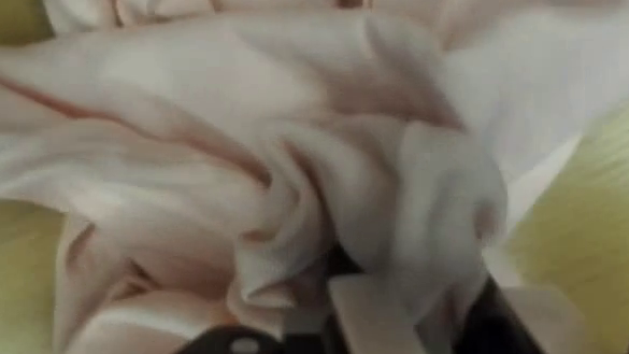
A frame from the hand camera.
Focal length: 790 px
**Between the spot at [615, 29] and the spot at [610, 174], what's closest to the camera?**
The spot at [615, 29] is nearer.

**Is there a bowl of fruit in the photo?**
No, there isn't.

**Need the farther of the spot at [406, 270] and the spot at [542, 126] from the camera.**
The spot at [542, 126] is deeper.

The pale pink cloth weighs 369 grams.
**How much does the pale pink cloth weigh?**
369 grams

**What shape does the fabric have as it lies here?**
It is an irregular, crumpled heap with many folds.

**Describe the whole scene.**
A pale pink cloth lies bunched up on a yellowish surface. Dark and light gripper parts reach in from the bottom edge, up against the folds. The image is somewhat blurry.

